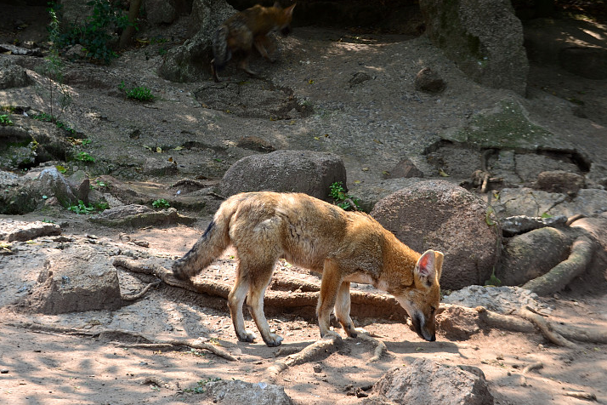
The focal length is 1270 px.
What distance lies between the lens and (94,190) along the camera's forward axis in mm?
19063

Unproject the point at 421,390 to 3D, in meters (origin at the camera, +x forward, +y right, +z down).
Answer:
(8.66, 0.80, 1.27)

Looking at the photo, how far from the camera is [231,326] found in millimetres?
13076

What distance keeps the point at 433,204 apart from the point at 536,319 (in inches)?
107

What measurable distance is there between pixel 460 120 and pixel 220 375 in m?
18.5

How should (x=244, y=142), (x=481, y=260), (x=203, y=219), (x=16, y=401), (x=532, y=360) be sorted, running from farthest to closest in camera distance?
(x=244, y=142) → (x=203, y=219) → (x=481, y=260) → (x=532, y=360) → (x=16, y=401)

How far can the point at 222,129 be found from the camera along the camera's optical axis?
88.3 feet

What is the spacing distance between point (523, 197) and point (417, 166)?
16.6 ft

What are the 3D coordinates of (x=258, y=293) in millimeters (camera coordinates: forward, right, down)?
(12046, -430, 856)

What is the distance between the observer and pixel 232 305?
1218cm

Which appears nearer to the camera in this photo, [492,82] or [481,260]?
[481,260]

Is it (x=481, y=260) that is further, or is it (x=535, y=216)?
(x=535, y=216)

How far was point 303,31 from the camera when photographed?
38.1 metres

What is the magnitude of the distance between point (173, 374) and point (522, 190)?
11.8m

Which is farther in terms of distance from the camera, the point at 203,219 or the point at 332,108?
the point at 332,108

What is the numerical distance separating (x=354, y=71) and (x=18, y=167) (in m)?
12.4

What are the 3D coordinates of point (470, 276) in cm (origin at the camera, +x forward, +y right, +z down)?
(1499, 196, 87)

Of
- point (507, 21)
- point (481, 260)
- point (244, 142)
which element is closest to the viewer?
point (481, 260)

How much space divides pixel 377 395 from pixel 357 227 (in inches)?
158

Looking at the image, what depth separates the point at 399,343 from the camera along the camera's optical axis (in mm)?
12656

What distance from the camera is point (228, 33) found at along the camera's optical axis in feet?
103

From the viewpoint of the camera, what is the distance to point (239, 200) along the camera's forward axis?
12.4 meters

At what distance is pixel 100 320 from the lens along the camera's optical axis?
11.7 m
